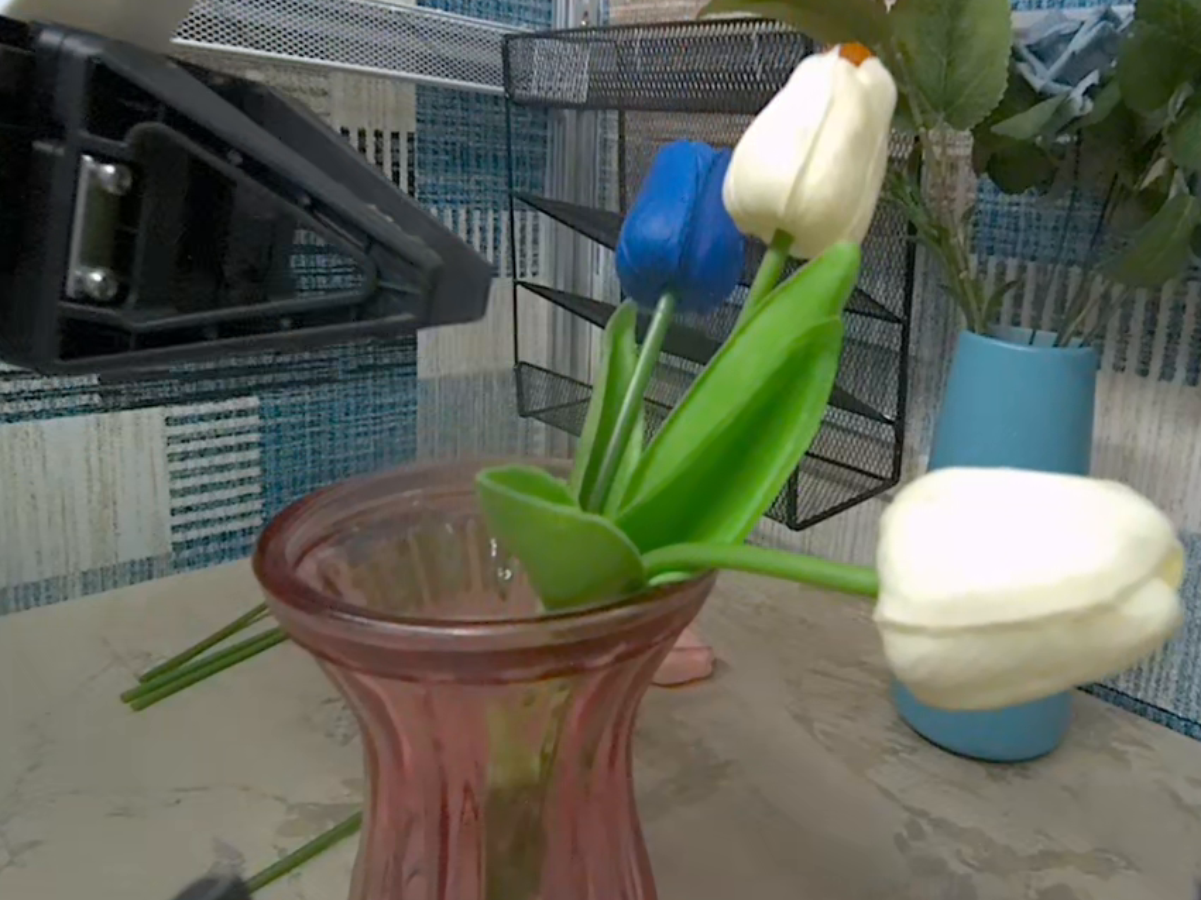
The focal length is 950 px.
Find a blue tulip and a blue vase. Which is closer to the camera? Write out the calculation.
Blue tulip: pixel (682, 246), depth ~ 24.9 cm
Blue vase: pixel (1011, 404), depth ~ 49.0 cm
Compare the depths: 24.9 < 49.0
Answer: blue tulip
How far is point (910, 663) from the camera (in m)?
0.134
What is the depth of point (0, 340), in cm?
19.8
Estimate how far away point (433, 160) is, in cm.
84.1
